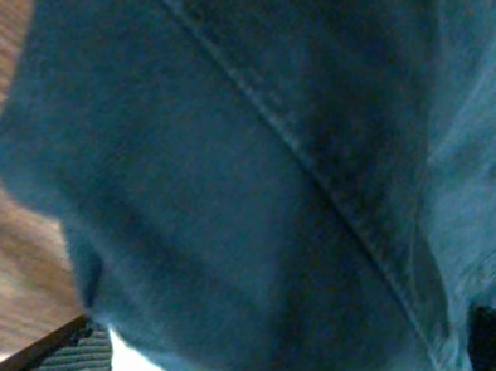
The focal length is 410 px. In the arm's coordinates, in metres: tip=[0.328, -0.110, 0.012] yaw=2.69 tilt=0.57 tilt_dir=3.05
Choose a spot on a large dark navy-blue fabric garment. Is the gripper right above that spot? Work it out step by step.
Large dark navy-blue fabric garment: at (340, 149)
Spot straight below the gripper: (273, 314)
Gap right in the image ≈ 0.026 m
Gap up in the image ≈ 0.039 m
Image right, in the arm's axes = (cos(yaw), sin(yaw)) = (cos(2.69), sin(2.69)) = (-0.900, 0.436)
Image up, in the arm's axes = (-sin(yaw), cos(yaw)) = (-0.436, -0.900)
Move = gap right · image right + gap up · image up = 0.026 · (-0.900, 0.436) + 0.039 · (-0.436, -0.900) = (-0.040, -0.024) m
New position = tip + move = (0.328, -0.110) + (-0.040, -0.024) = (0.288, -0.134) m
Length of the move = √((-0.040)² + (-0.024)²) = 0.047 m
Lined up (within 0.02 m)? 0.047 ≥ 0.02, so no
